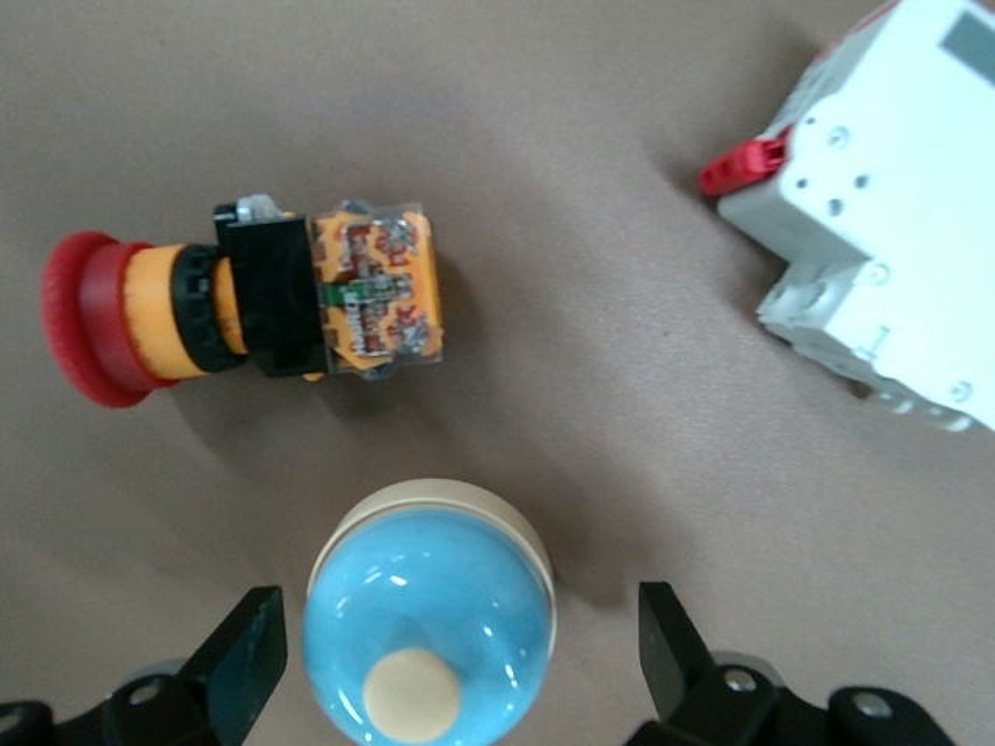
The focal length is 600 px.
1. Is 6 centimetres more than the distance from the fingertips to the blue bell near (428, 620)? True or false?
true
